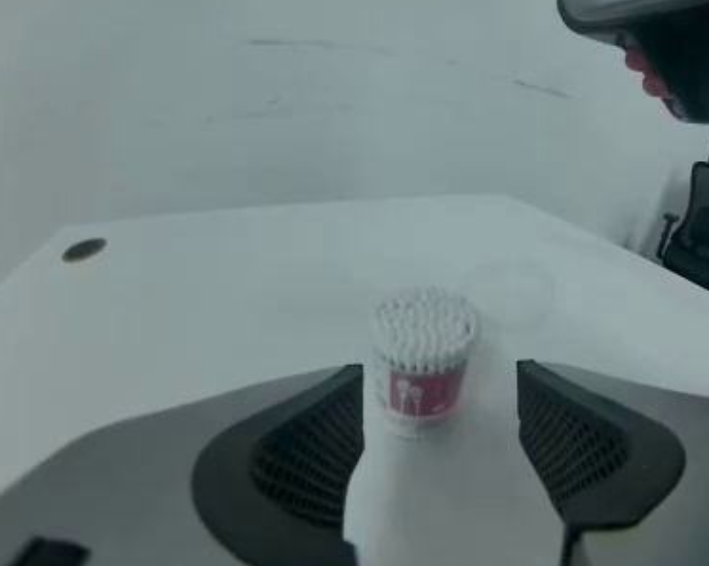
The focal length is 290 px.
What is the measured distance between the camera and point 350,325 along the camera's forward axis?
0.266 meters

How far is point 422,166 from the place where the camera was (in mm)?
710

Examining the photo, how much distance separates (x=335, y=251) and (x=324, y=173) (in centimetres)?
37.6

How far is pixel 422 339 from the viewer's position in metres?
0.125

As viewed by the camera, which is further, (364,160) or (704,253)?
(704,253)

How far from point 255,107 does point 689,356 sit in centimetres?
82.2

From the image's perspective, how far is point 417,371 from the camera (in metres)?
0.124

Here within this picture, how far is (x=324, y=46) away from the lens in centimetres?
51.3

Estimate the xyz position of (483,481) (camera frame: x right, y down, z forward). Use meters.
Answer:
(0.066, 0.120, 0.146)

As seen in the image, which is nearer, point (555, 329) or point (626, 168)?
point (555, 329)

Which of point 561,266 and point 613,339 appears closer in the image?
point 613,339

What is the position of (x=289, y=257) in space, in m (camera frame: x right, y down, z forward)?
(-0.079, -0.030, 0.363)

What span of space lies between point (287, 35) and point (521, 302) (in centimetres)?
67.5

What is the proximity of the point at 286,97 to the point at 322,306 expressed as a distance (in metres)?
0.517

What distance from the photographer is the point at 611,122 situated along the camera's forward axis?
728mm

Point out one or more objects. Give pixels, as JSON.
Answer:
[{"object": "white worktop", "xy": [179, 297]}]

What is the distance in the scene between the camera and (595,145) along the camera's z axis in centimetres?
77.4

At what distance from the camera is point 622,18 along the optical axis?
2.02 inches
